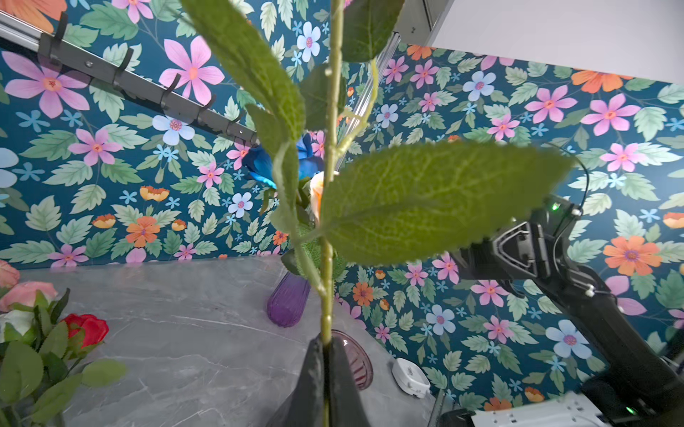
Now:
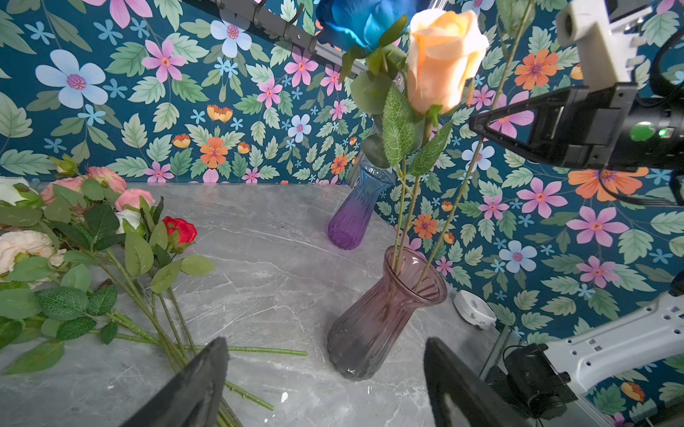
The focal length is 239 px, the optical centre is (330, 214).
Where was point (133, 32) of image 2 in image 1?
[63, 122]
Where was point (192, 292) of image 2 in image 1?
[92, 410]
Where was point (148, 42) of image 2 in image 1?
[79, 130]
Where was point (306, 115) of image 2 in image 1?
[247, 193]
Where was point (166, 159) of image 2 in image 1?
[81, 241]
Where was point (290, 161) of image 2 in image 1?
[230, 235]
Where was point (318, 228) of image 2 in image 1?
[257, 305]
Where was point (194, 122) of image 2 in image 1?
[123, 203]
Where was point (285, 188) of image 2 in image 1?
[223, 263]
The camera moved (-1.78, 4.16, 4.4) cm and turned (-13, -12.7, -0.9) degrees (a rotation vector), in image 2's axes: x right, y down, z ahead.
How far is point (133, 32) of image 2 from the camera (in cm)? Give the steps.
Same point in image 1: (63, 122)
Lens distortion: small, but non-square pixels can throw off triangulation
Depth ≈ 42.1 cm
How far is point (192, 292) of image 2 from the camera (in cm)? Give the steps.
Same point in image 1: (92, 410)
Lens distortion: small, but non-square pixels can throw off triangulation
Depth ≈ 40.9 cm
